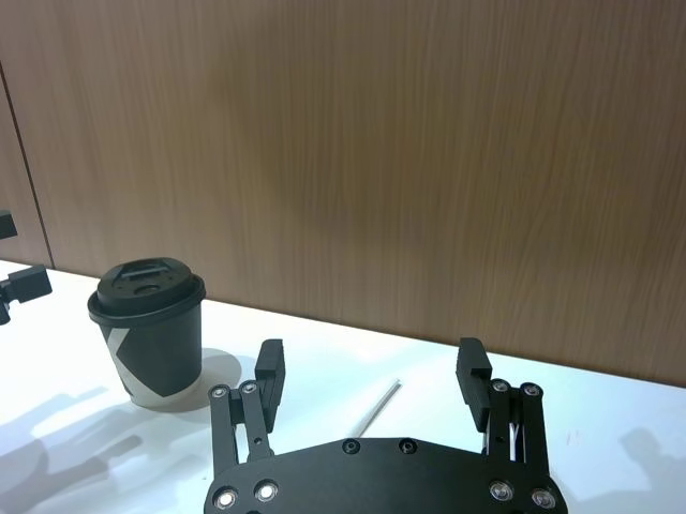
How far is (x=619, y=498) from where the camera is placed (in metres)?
0.285

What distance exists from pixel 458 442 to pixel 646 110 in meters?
0.298

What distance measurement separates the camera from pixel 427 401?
373 millimetres

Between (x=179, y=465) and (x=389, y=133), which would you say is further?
(x=389, y=133)

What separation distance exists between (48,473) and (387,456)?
308 mm

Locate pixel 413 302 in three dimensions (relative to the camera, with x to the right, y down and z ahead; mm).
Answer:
(73, 49, 453)

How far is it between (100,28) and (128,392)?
0.386 meters

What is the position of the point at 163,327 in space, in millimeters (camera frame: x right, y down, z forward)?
(-140, 54, 323)

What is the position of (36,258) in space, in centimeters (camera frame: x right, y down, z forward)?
(-46.7, 0.2, 63.1)

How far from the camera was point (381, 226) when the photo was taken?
0.433 meters

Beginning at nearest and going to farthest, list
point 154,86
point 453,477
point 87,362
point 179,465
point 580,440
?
point 453,477, point 179,465, point 580,440, point 87,362, point 154,86

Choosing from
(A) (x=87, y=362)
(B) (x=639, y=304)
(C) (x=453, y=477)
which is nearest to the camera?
(C) (x=453, y=477)

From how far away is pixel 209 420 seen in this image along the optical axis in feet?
1.146

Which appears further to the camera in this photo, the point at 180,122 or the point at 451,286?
the point at 180,122

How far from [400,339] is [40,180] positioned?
20.65 inches

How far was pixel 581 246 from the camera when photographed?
376 mm

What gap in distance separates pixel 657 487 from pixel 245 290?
429mm

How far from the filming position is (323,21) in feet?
1.236

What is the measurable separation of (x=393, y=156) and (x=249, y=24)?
7.39 inches

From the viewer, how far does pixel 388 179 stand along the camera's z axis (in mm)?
411

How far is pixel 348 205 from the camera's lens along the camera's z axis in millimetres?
435

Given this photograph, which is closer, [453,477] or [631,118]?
[453,477]

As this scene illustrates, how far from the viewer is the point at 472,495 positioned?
0.103 m
